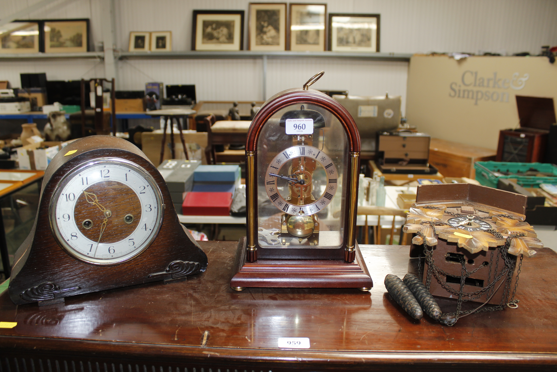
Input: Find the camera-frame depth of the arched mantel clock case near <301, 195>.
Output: The camera is 85.5 centimeters from the arched mantel clock case near <301, 195>.
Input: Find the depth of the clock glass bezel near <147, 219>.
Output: The camera is 81.0 centimeters from the clock glass bezel near <147, 219>.
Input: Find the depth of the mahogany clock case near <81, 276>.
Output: The camera is 78.9 centimeters from the mahogany clock case near <81, 276>.
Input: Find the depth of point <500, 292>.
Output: The camera is 78.2 centimeters from point <500, 292>.
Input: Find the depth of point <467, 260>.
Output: The camera is 77.7 centimeters from point <467, 260>.
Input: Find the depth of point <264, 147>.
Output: The camera is 83.3 centimeters from point <264, 147>.
